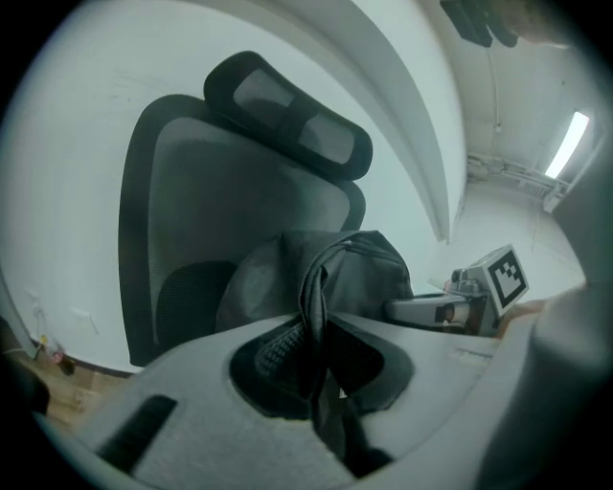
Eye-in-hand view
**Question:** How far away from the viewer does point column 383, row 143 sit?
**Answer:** 51.2 cm

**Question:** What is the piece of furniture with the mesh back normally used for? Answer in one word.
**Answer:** Sitting

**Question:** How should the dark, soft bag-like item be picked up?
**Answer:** Grip the gathered fabric at the top firmly and lift it slowly, in case there is something inside.

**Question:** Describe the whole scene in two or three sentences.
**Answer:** A fisheye view shows a dark mesh-backed office chair with a headrest in front of a plain white wall. A dark, folded bag-like item sits in front of the chair's back, with parts of a gripper in the foreground. On the right are a black-and-white square marker and a bright ceiling light.

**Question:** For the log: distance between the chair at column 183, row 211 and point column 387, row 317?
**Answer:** 34.4 cm

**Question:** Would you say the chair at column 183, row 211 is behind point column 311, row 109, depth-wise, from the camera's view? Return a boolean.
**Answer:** False

